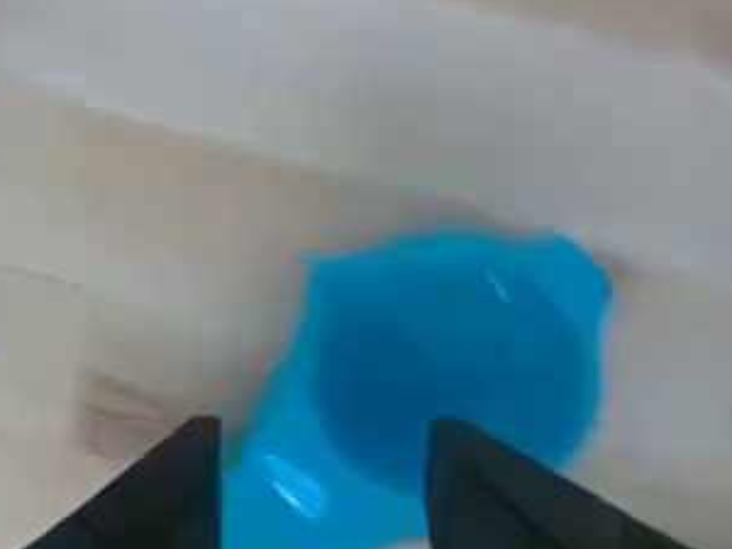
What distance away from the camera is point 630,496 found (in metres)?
0.210

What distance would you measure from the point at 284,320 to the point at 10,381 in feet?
0.244

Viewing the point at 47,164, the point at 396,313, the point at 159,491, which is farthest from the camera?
the point at 47,164

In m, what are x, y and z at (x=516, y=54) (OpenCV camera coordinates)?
(0.032, -0.048, 0.183)

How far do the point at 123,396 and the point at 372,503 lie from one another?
2.81 inches

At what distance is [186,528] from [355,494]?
0.103m

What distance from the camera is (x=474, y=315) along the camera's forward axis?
0.163 metres

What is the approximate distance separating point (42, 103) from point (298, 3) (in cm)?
6.4

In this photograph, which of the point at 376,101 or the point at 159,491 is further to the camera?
the point at 376,101

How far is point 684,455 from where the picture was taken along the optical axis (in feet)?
0.682

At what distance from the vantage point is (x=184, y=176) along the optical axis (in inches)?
7.33

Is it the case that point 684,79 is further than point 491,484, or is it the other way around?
point 684,79

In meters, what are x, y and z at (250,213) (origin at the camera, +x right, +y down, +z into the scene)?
(-0.028, -0.014, 0.189)

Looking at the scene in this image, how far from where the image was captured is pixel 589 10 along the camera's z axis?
18.2 centimetres

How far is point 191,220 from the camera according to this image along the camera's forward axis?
18.9 centimetres

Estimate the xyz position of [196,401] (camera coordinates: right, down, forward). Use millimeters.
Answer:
(-44, 33, 200)

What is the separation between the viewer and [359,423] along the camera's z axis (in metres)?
0.167

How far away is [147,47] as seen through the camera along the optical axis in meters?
0.179

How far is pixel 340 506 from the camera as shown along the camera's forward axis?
0.174 m

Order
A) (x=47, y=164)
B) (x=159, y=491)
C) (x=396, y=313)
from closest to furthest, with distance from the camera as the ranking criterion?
(x=159, y=491), (x=396, y=313), (x=47, y=164)

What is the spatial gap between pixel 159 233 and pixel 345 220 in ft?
0.147

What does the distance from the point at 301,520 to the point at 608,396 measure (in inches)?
3.24

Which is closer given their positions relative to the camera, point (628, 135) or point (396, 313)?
point (396, 313)
